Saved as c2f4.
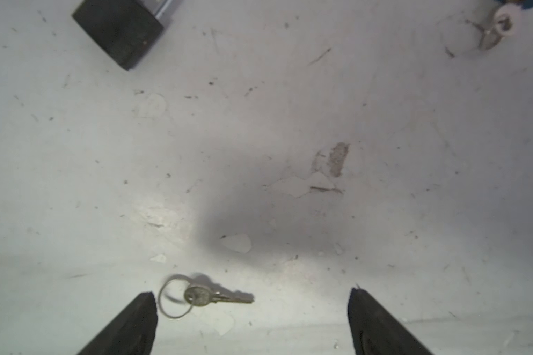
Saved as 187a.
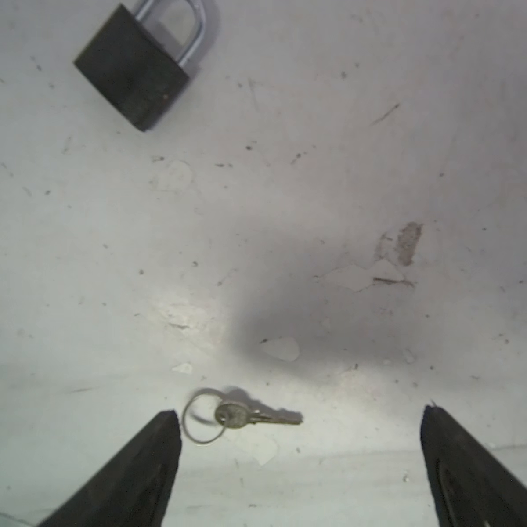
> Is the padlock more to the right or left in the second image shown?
Left
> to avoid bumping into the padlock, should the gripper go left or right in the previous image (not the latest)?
Right
